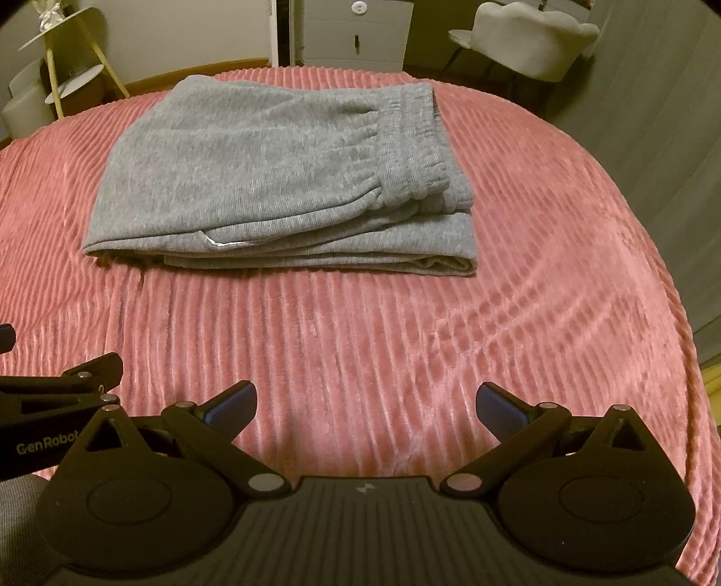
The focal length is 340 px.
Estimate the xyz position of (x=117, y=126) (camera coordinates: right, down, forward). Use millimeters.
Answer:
(-317, -232, 293)

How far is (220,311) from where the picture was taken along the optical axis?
0.778 ft

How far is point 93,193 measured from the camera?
0.782ft

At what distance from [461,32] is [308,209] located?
132.1cm

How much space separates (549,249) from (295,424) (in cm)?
27.6

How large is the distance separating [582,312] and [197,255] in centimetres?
33.4

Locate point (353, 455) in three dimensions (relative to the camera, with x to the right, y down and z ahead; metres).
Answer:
(-0.008, 0.096, 0.204)

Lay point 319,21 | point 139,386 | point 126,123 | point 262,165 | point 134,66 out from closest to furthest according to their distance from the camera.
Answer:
point 139,386 → point 262,165 → point 126,123 → point 319,21 → point 134,66

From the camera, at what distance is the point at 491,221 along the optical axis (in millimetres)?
297

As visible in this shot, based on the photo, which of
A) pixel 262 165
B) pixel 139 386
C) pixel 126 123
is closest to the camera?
pixel 139 386

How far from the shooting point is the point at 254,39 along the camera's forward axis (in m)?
1.23

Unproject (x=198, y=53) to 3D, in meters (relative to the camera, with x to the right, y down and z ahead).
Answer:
(-0.890, -1.360, 1.236)

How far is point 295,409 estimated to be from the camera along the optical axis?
21.3cm

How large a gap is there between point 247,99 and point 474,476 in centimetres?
37.6

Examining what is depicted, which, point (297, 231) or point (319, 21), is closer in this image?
point (297, 231)

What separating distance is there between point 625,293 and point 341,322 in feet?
0.99

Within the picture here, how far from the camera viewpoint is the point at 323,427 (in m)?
0.21

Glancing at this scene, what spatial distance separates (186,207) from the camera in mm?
222

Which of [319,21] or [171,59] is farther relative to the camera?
[171,59]

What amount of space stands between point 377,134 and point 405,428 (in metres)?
0.23

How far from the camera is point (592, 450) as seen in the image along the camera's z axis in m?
0.06

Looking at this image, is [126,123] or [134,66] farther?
[134,66]

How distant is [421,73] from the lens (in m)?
1.18
